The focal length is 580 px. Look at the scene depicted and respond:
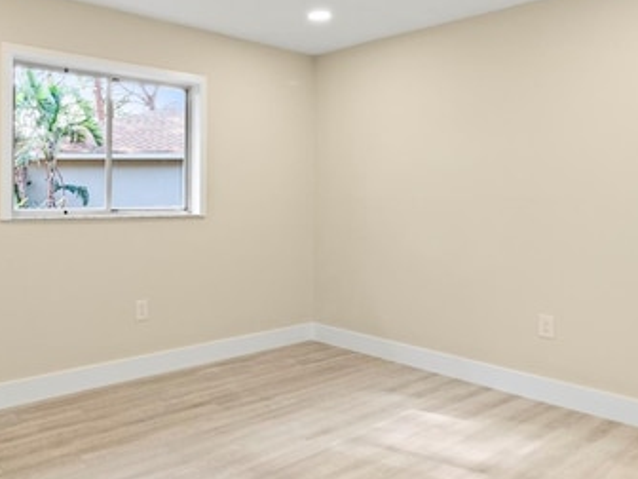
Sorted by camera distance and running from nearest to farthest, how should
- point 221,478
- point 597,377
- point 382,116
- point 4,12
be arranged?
point 221,478 → point 4,12 → point 597,377 → point 382,116

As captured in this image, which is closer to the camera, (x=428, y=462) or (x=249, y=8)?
(x=428, y=462)

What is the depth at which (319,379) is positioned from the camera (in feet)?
12.8

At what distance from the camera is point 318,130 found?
16.0 ft

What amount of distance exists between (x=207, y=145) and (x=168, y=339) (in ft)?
4.59

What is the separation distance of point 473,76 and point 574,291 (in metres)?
1.48

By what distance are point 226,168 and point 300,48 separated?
1.18 metres

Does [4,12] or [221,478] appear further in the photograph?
[4,12]

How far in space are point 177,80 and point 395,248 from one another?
199cm

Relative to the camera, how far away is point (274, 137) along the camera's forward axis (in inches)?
180

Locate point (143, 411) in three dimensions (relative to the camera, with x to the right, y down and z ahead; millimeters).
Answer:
(-988, 962, 3140)

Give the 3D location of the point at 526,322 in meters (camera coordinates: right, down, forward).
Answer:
(1.24, 0.50, 3.80)

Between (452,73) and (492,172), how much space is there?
0.73 metres

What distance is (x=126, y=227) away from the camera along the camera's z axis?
3.64 m

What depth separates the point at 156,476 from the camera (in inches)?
95.2

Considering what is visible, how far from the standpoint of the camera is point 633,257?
133 inches

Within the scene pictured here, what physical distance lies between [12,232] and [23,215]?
0.15 m

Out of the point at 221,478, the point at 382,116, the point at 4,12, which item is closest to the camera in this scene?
the point at 221,478

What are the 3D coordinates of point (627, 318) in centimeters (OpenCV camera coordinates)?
(162, 42, 342)

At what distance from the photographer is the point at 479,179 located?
3996 millimetres

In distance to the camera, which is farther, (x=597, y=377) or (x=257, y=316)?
(x=257, y=316)

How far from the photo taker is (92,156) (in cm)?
356

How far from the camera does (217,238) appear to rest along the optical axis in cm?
419
